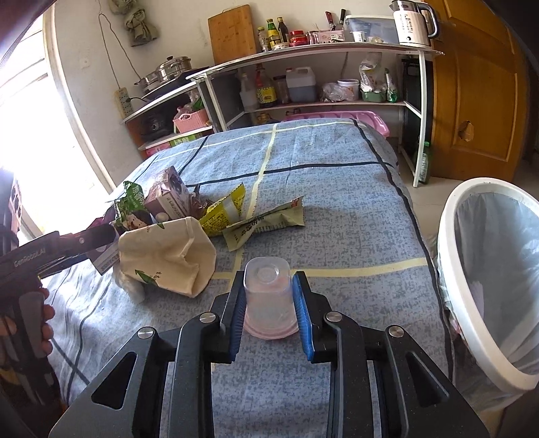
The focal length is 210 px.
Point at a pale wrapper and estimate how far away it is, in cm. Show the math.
Pixel: (287, 215)
Endpoints: (226, 241), (302, 210)
Size in the image = √((302 − 226)² + (241 − 210)²) = 82 px
Physical size ≈ 7.5 cm
Depth = focal length × physical size ÷ size in the image = 210 × 7.5 ÷ 82 = 19.2 cm
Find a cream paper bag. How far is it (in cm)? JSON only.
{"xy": [172, 256], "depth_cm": 16.1}
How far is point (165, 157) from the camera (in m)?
0.453
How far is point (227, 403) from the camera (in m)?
0.090
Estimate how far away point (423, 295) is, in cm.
10.8
